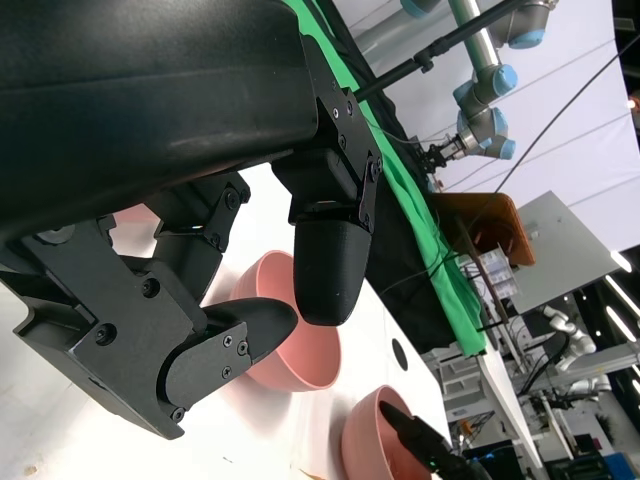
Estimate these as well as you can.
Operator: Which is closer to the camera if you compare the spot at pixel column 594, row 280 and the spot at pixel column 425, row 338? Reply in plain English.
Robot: Of the spot at pixel column 594, row 280 and the spot at pixel column 425, row 338, the camera is closer to the spot at pixel column 425, row 338.
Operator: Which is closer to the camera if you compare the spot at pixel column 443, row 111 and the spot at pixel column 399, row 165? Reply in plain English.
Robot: Of the spot at pixel column 443, row 111 and the spot at pixel column 399, row 165, the camera is closer to the spot at pixel column 399, row 165.
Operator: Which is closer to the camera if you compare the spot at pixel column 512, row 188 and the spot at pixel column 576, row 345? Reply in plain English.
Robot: Of the spot at pixel column 512, row 188 and the spot at pixel column 576, row 345, the camera is closer to the spot at pixel column 512, row 188.
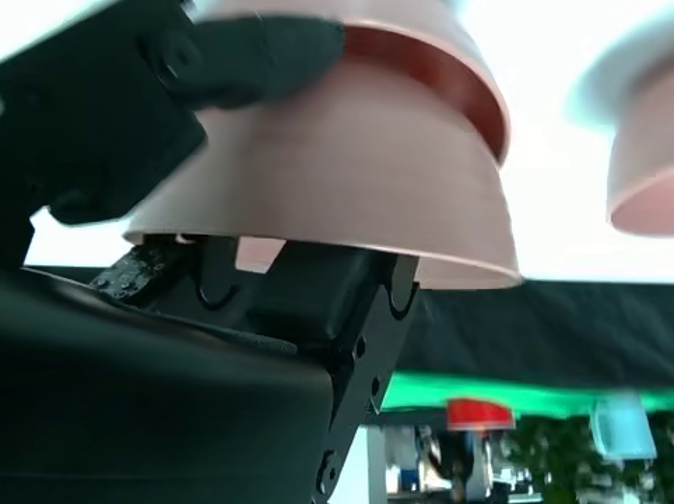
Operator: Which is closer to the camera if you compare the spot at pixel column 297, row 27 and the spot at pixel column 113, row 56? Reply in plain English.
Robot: Of the spot at pixel column 297, row 27 and the spot at pixel column 113, row 56, the camera is closer to the spot at pixel column 113, row 56.
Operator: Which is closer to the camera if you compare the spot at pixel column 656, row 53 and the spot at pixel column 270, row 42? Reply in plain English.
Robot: Of the spot at pixel column 656, row 53 and the spot at pixel column 270, row 42, the camera is closer to the spot at pixel column 270, row 42.
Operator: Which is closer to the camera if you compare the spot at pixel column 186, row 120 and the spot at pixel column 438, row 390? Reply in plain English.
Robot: Of the spot at pixel column 186, row 120 and the spot at pixel column 438, row 390, the camera is closer to the spot at pixel column 186, row 120.
